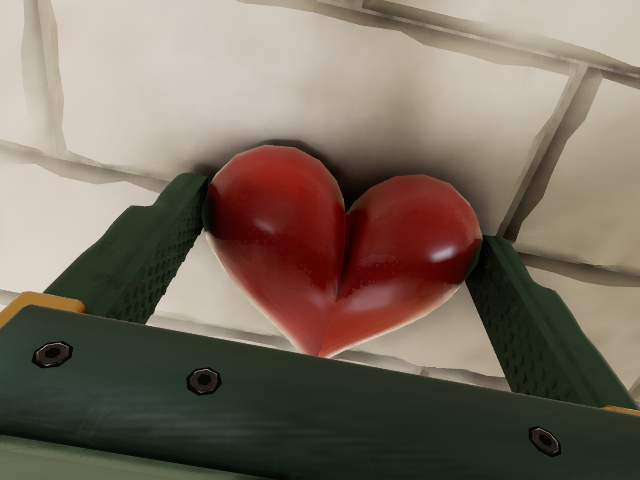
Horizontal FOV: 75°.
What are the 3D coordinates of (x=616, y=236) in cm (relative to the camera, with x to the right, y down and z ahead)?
(11.5, -0.1, 16.1)

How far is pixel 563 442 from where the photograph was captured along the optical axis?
0.062m

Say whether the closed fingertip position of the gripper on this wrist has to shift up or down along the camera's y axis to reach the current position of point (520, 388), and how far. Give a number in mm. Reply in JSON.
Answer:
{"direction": "down", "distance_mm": 44}

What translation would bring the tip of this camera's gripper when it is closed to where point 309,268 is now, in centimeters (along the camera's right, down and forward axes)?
(-1.2, 1.3, -2.3)

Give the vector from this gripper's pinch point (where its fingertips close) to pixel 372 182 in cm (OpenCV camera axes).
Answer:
(1.1, -1.8, 0.3)

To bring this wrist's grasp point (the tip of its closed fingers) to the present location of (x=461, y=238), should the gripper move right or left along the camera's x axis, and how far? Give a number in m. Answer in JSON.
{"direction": "right", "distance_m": 0.038}

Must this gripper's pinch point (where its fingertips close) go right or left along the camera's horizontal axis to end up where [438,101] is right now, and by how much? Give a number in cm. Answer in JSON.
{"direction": "right", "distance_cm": 3.2}

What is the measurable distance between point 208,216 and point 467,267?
8.9 centimetres

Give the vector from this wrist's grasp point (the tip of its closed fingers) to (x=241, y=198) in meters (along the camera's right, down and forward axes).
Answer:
(-0.033, -0.009, -0.024)

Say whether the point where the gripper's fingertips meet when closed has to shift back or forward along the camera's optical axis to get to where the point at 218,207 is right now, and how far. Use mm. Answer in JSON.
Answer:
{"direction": "back", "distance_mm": 19}

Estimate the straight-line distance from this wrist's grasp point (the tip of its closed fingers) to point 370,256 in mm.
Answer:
27

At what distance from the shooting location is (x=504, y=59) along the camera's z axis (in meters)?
0.132

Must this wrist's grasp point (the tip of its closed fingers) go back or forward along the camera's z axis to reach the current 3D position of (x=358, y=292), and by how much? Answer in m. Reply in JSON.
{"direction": "back", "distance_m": 0.020}

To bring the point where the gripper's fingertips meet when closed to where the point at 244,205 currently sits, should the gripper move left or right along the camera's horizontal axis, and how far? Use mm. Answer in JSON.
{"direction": "left", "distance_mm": 32}

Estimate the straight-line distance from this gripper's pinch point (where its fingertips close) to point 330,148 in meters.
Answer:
0.029

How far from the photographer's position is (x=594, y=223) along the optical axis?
0.161 meters

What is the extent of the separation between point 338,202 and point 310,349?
2.14 inches

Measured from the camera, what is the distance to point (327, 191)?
132mm

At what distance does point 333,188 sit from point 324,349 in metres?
0.057

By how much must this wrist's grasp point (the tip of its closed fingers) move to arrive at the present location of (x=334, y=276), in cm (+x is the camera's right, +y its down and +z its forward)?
(-0.4, 1.6, -2.2)
